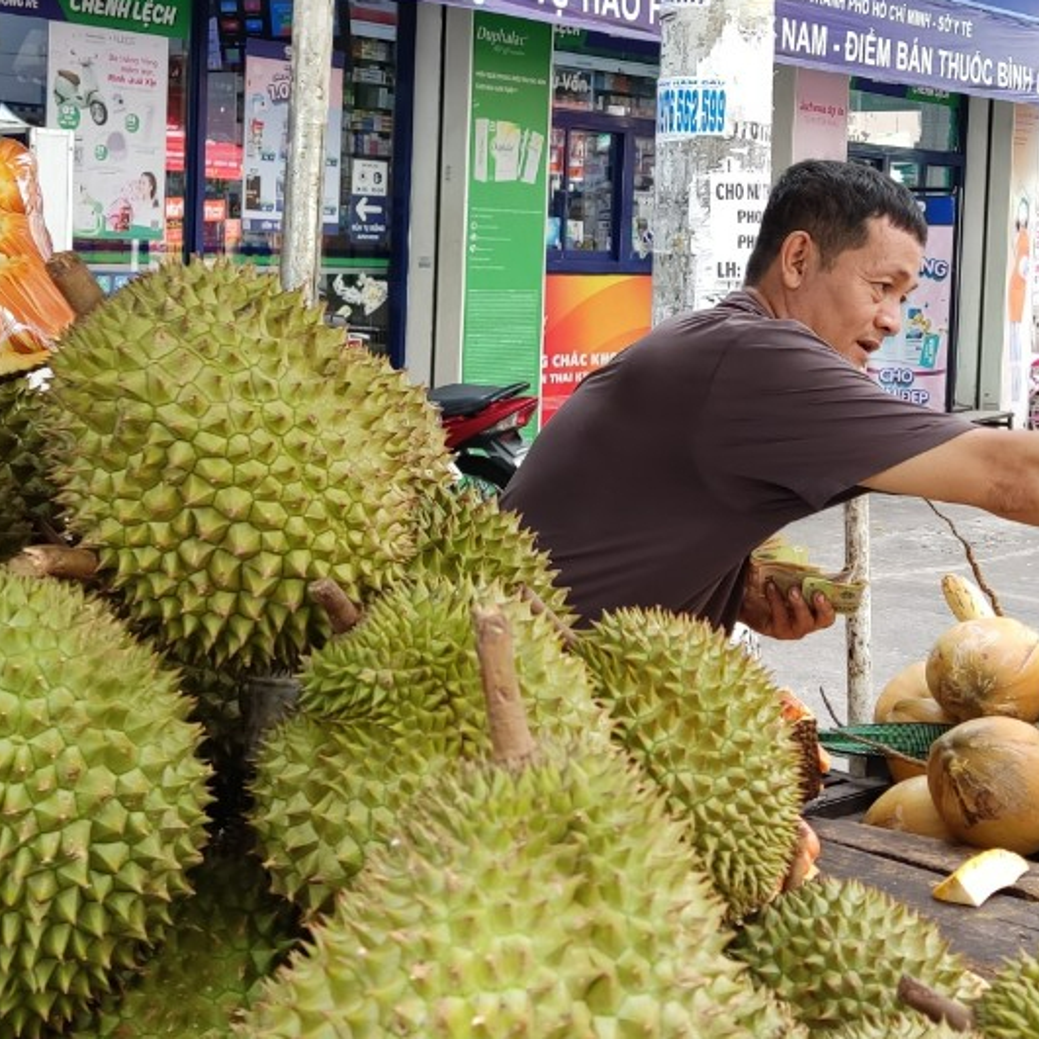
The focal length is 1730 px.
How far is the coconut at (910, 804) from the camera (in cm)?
308.7
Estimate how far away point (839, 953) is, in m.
1.689
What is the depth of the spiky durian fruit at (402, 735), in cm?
144.1
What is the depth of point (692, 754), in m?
1.653
